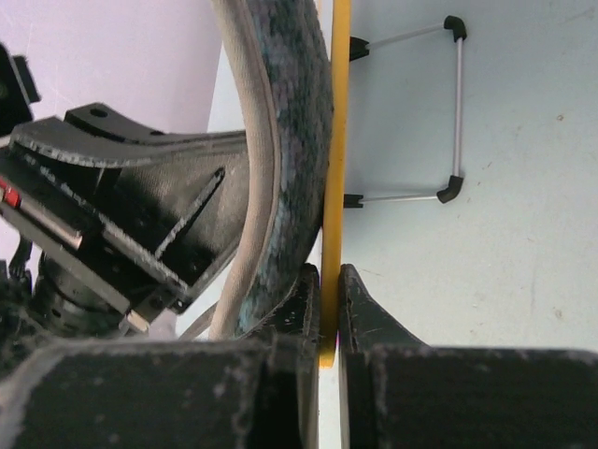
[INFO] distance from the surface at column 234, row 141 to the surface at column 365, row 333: 100 millimeters
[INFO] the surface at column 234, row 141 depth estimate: 157 millimeters
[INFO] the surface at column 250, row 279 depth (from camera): 120 millimeters
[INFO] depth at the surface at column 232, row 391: 37 millimeters
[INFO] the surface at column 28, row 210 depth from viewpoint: 172 millimeters
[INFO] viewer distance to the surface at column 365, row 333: 83 millimeters
